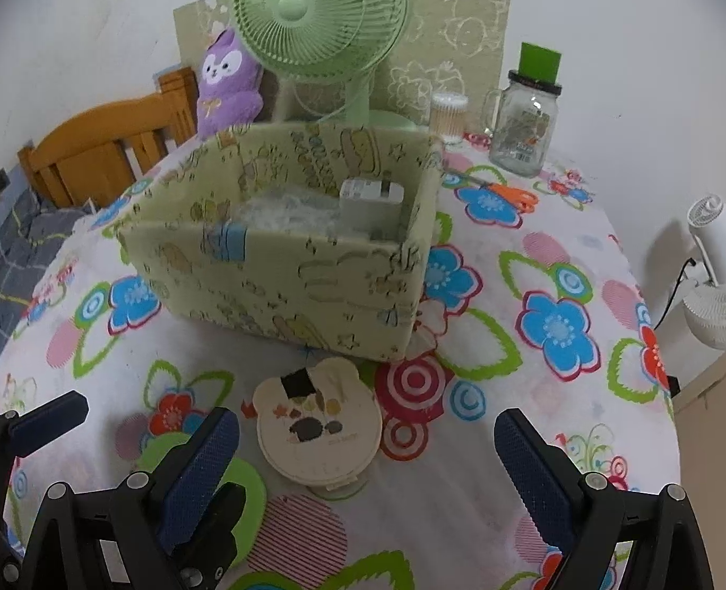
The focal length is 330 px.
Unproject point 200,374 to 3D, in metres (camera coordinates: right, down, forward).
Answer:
(-0.118, 0.055, 0.211)

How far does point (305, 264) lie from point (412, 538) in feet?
0.517

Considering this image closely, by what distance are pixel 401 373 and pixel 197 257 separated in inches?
5.76

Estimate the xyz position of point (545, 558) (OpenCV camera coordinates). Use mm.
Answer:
(109, 153, 123)

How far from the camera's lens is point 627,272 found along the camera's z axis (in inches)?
11.05

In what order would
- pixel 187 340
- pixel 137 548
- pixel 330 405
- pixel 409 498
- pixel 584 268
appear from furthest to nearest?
pixel 584 268 → pixel 187 340 → pixel 330 405 → pixel 409 498 → pixel 137 548

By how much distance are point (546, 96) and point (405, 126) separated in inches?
8.56

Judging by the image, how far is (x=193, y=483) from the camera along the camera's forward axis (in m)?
0.073

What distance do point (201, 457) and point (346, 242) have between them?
0.103m

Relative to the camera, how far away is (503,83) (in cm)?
42.4

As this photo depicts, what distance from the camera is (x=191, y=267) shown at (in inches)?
6.91

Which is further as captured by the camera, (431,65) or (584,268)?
(431,65)

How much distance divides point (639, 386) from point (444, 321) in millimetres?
183

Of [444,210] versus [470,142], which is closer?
[444,210]

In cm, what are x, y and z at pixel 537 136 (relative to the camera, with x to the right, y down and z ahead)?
(22.5, -21.1, 34.7)

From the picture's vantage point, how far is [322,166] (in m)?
0.276

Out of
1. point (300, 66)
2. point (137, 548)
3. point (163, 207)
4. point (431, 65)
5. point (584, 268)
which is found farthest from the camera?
point (431, 65)

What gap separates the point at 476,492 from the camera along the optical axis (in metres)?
0.157

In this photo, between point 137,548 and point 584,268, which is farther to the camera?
point 584,268

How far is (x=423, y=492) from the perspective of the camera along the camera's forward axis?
0.524 ft

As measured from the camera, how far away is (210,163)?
0.253m

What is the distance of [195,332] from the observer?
0.234m

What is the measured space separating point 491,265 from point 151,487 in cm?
28.7
